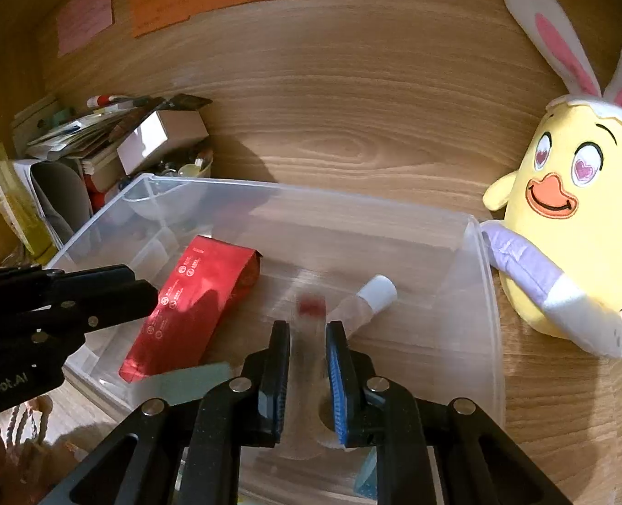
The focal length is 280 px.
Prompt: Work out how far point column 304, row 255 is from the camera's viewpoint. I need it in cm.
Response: 21.1 centimeters

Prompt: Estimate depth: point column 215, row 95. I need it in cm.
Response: 25.1 centimeters

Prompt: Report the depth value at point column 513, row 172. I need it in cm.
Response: 21.0 centimeters

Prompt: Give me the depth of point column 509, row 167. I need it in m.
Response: 0.217 meters

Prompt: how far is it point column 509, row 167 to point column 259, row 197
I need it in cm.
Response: 23.5 centimeters

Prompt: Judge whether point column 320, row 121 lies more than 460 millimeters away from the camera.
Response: No

